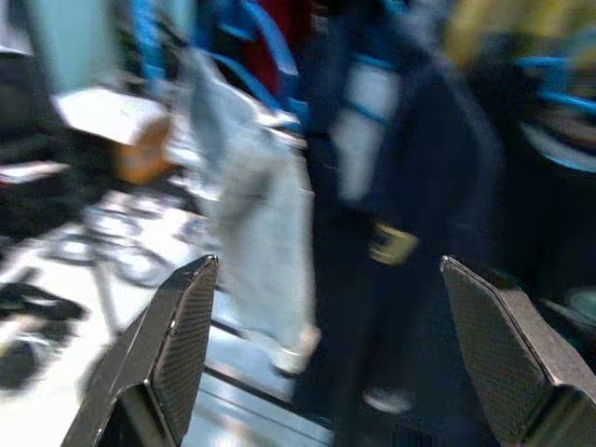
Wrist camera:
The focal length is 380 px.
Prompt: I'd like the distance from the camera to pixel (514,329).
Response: Around 7.7 cm.

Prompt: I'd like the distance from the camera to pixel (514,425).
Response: Around 7.5 cm.

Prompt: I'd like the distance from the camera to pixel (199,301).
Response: Around 9.4 cm.

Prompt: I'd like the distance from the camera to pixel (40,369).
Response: Around 94.1 cm.

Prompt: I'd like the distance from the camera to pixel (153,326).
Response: Around 7.8 cm.

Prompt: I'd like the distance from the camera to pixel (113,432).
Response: Around 6.3 cm.

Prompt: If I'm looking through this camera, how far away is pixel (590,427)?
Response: Around 6.5 cm.

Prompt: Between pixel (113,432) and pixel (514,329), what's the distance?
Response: Around 7.8 cm.

